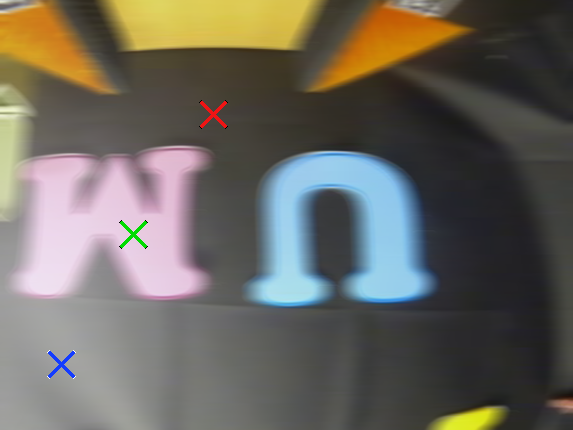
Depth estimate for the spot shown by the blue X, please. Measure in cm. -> The camera is 54.8cm from the spot shown by the blue X.
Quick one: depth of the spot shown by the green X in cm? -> Estimated at 61.3cm.
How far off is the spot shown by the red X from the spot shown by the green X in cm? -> Close to 30.1cm.
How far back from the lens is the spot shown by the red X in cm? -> I'd estimate 68.6cm.
